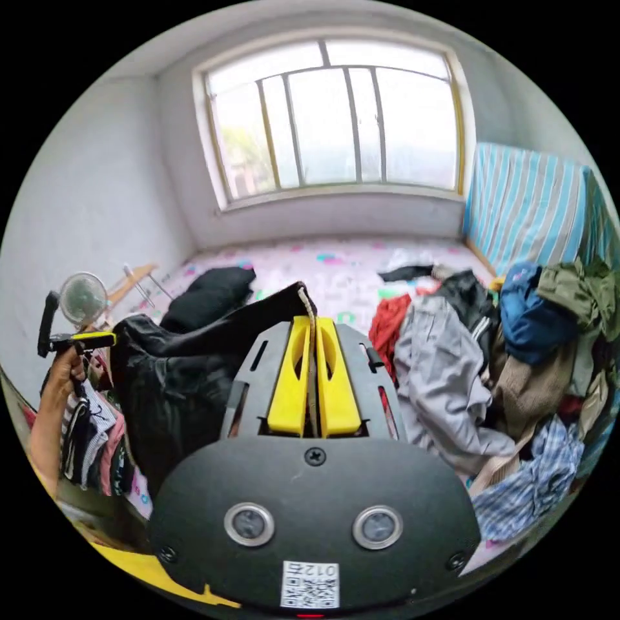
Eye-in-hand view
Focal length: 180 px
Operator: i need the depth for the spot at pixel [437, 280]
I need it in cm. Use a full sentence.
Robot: The estimated depth of the spot at pixel [437, 280] from the camera is 84.2 centimetres.
